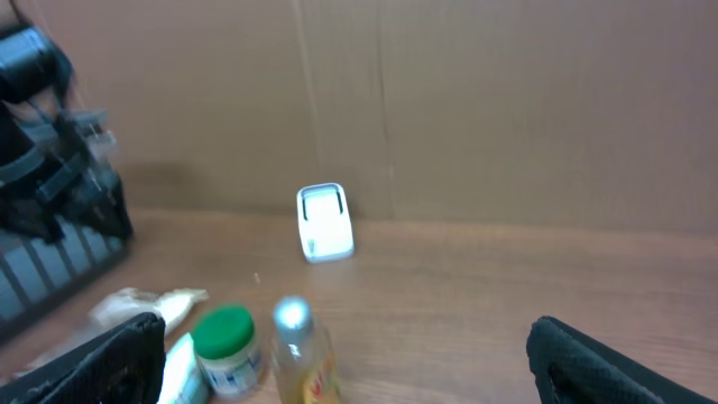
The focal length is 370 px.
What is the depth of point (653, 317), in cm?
44.8
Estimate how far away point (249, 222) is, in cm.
81.9
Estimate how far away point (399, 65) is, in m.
0.611
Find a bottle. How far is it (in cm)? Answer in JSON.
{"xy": [303, 355], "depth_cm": 31.0}
